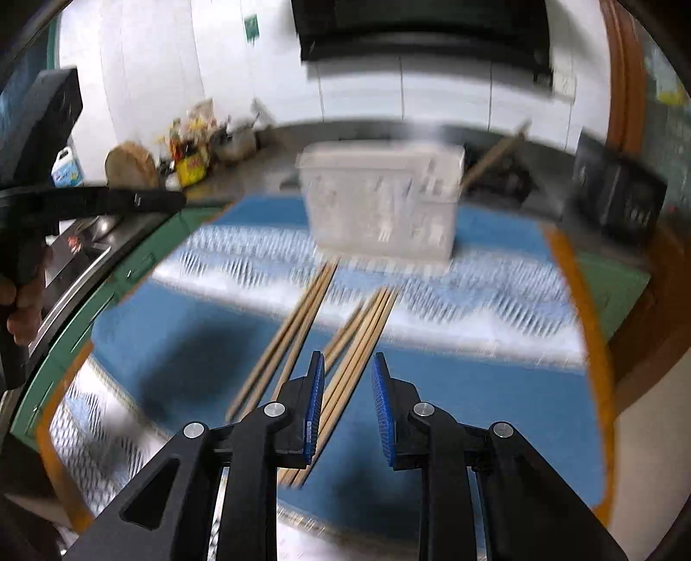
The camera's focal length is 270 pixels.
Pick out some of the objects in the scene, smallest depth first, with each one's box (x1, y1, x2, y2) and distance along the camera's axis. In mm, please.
wooden chopstick: [277, 289, 385, 485]; 175 mm
wooden chopstick: [291, 291, 398, 488]; 235 mm
wooden chopstick: [240, 263, 337, 419]; 243 mm
wooden chopstick: [225, 262, 327, 422]; 248 mm
blue patterned tablecloth: [51, 198, 605, 538]; 248 mm
wooden chopstick: [271, 261, 338, 401]; 269 mm
wooden chopstick: [322, 301, 363, 359]; 270 mm
white plastic basket: [296, 141, 464, 262]; 277 mm
yellow container: [176, 151, 206, 187]; 825 mm

